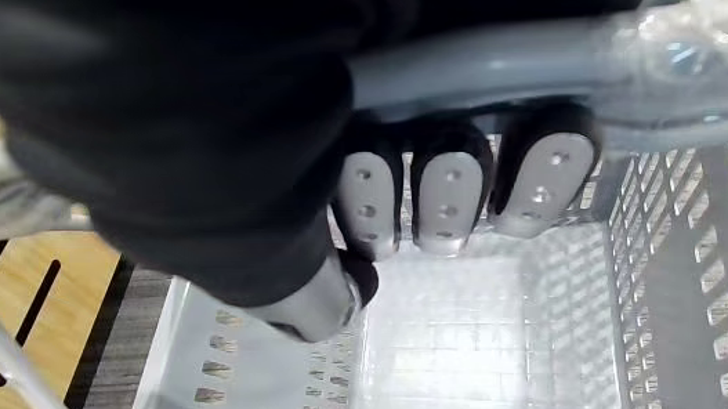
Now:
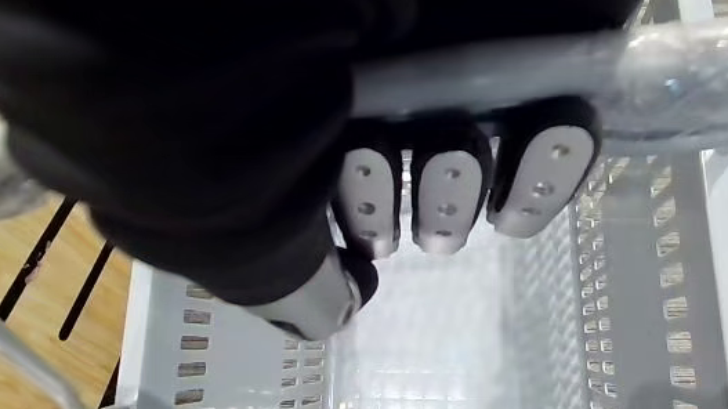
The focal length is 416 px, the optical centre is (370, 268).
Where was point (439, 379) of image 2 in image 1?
[401, 399]
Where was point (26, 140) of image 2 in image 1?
on the gripper
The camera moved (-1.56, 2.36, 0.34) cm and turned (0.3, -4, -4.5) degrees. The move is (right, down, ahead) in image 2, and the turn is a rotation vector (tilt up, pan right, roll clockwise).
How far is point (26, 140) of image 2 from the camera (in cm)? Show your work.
Match in image 1: it moves with the camera, so can't triangulate
Depth ≈ 4.8 cm
